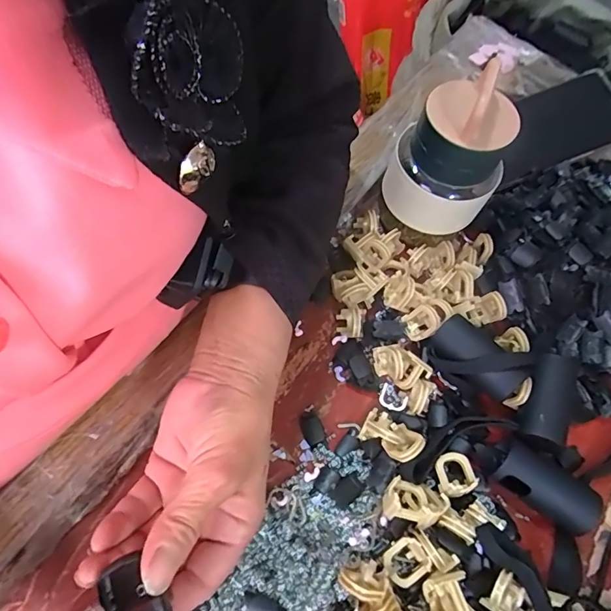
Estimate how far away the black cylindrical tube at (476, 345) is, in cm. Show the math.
Endpoints: (439, 327), (518, 391)
Physical span ≈ 6.9 cm
Apparent span = √((518 - 439)² + (391 - 327)²) = 102 px
Focal length ≈ 440 px
Depth = focal length × physical span / apparent span = 440 × 6.9 / 102 = 29.8 cm
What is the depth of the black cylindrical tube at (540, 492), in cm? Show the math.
Endpoints: (504, 459), (599, 522)
Physical span ≈ 7.2 cm
Apparent span = √((599 - 504)² + (522 - 459)²) = 114 px
Depth = focal length × physical span / apparent span = 440 × 7.2 / 114 = 27.8 cm
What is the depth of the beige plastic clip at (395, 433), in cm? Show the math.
Endpoints: (364, 420), (419, 453)
Physical span ≈ 4.1 cm
Apparent span = √((419 - 364)² + (453 - 420)²) = 64 px
Depth = focal length × physical span / apparent span = 440 × 4.1 / 64 = 28.2 cm
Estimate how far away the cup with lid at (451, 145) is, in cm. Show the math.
Endpoints: (500, 60), (394, 217)
Physical span ≈ 13.3 cm
Apparent span = √((500 - 394)² + (217 - 60)²) = 189 px
Depth = focal length × physical span / apparent span = 440 × 13.3 / 189 = 31.0 cm
